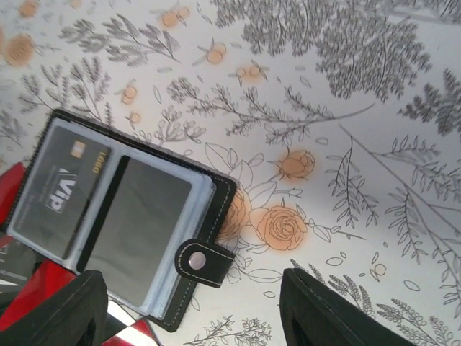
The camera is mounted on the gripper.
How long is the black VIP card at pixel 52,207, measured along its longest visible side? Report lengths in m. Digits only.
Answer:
0.085
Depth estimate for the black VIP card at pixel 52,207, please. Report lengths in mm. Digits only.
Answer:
224
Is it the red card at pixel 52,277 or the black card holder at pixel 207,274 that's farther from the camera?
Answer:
red card
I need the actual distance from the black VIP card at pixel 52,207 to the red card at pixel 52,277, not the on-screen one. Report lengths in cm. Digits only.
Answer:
5.2
